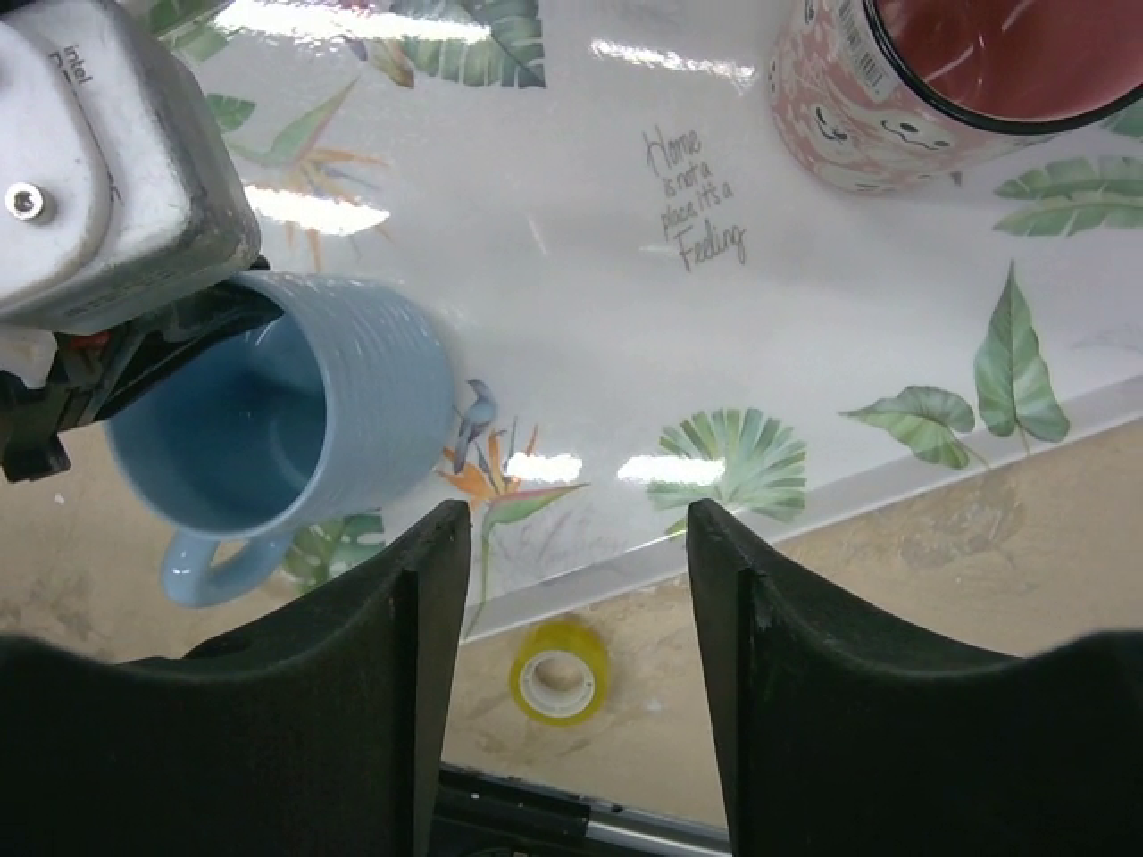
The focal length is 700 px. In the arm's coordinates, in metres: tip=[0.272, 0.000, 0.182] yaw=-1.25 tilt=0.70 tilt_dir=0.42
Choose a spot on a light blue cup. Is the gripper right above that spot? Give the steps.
Light blue cup: pixel (311, 418)
Spot straight below the gripper: (614, 400)
Gap right in the image ≈ -0.135 m
Gap up in the image ≈ -0.007 m
Image right, in the arm's axes = (cos(yaw), sin(yaw)) = (cos(-1.25), sin(-1.25)) = (0.315, -0.949)
Image up, in the arm's axes = (-sin(yaw), cos(yaw)) = (0.949, 0.315)
Move = gap right × image right + gap up × image up = -0.135 × (0.315, -0.949) + (-0.007) × (0.949, 0.315) = (-0.049, 0.126) m
Goal = tip + move = (0.272, 0.000) + (-0.049, 0.126) = (0.223, 0.126) m
Distance to move = √((-0.049)² + 0.126²) = 0.135 m
Lined up (within 0.02 m)? 0.135 ≥ 0.02, so no
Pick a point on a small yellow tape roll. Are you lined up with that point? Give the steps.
Small yellow tape roll: pixel (561, 673)
Spot straight below the gripper: (614, 400)
Gap right in the image ≈ -0.027 m
Gap up in the image ≈ -0.138 m
Image right, in the arm's axes = (cos(yaw), sin(yaw)) = (cos(-1.25), sin(-1.25)) = (0.315, -0.949)
Image up, in the arm's axes = (-sin(yaw), cos(yaw)) = (0.949, 0.315)
Move = gap right × image right + gap up × image up = -0.027 × (0.315, -0.949) + (-0.138) × (0.949, 0.315) = (-0.139, -0.018) m
Goal = tip + move = (0.272, 0.000) + (-0.139, -0.018) = (0.133, -0.018) m
Distance to move = √((-0.139)² + (-0.018)²) = 0.140 m
Lined up (within 0.02 m)? 0.140 ≥ 0.02, so no
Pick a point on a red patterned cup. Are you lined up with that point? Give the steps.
Red patterned cup: pixel (895, 93)
Spot straight below the gripper: (614, 400)
Gap right in the image ≈ 0.075 m
Gap up in the image ≈ 0.094 m
Image right, in the arm's axes = (cos(yaw), sin(yaw)) = (cos(-1.25), sin(-1.25)) = (0.315, -0.949)
Image up, in the arm's axes = (-sin(yaw), cos(yaw)) = (0.949, 0.315)
Move = gap right × image right + gap up × image up = 0.075 × (0.315, -0.949) + 0.094 × (0.949, 0.315) = (0.113, -0.042) m
Goal = tip + move = (0.272, 0.000) + (0.113, -0.042) = (0.385, -0.042) m
Distance to move = √(0.113² + (-0.042)²) = 0.121 m
Lined up (within 0.02 m)? 0.121 ≥ 0.02, so no
